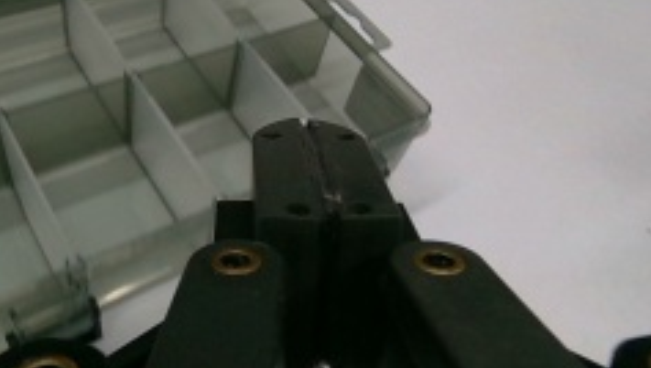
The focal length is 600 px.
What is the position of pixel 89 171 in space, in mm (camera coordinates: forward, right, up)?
(225, -93, 5)

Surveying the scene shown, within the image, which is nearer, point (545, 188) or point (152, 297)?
point (152, 297)

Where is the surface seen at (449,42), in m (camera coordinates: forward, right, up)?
(0.336, 0.067, 0.078)

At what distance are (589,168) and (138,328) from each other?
227 millimetres

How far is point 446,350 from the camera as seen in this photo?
0.205 feet

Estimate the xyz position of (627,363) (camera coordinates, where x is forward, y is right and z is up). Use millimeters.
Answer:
(65, 31, -18)

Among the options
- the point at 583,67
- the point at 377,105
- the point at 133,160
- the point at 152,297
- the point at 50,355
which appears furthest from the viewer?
the point at 583,67

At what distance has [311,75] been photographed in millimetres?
281

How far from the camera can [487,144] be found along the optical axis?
0.969ft

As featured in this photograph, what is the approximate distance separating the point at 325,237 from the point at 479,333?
1.02 inches

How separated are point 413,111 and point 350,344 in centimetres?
16.2

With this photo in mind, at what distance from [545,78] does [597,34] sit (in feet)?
0.232

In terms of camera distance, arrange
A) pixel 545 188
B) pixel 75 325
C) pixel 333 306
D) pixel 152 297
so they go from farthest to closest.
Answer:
pixel 545 188 > pixel 152 297 > pixel 75 325 > pixel 333 306

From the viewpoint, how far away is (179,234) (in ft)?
0.593

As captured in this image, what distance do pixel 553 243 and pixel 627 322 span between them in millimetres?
41

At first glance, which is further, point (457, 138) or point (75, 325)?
point (457, 138)

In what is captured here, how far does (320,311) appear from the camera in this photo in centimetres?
8.6

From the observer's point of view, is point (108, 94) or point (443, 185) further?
point (443, 185)

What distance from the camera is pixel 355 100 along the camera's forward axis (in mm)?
264

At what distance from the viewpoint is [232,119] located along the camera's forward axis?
10.20 inches

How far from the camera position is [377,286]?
0.268 feet

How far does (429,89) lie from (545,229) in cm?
8.8

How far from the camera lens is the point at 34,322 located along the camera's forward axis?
15.8cm
